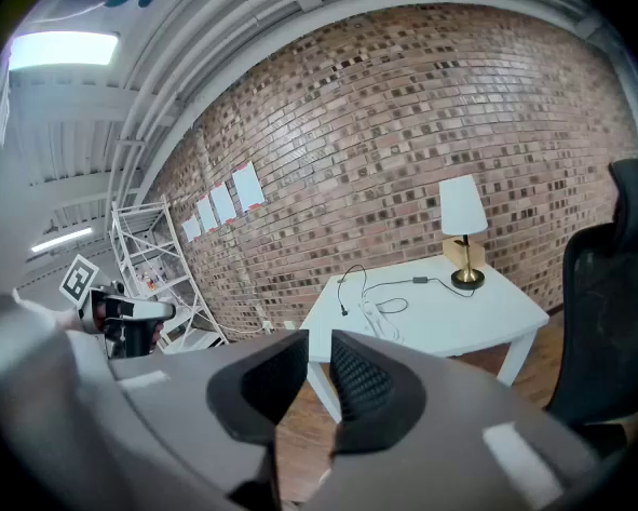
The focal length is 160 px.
Question: how much deeper in the frame is the point at [308, 166] than the lamp near [463, 207]
In centimetres, please. Format: JSON
Answer: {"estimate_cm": 46.8}

Question: Find the depth of the strip near [378, 321]. In centimetres, please. Format: JSON
Answer: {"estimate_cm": 47.6}

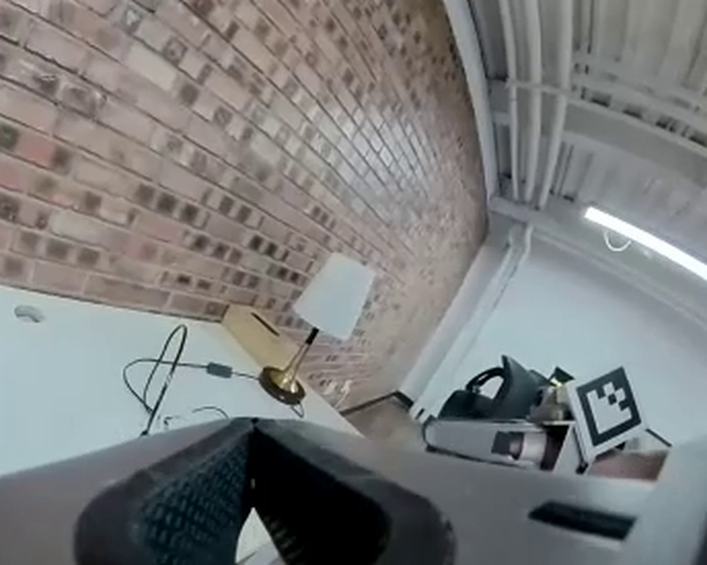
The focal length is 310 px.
Question: how much deeper in the frame is the point at [358, 173] than the lamp near [333, 300]
In centimetres, please. Format: JSON
Answer: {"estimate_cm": 45.2}

Question: Find the depth of the point at [344, 266]. In centimetres, please. Format: JSON
Answer: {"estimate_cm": 71.7}

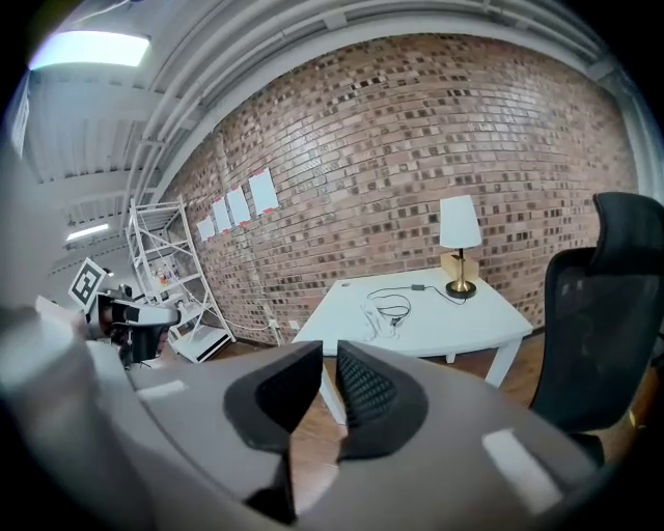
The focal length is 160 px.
Question: how much deeper in the frame is the point at [206, 229] than the point at [357, 279]
In centimetres, please. Format: JSON
Answer: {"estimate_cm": 37.6}

Question: Find the depth of the white power strip near [375, 319]. In centimetres, please. Format: JSON
Answer: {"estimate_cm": 52.2}

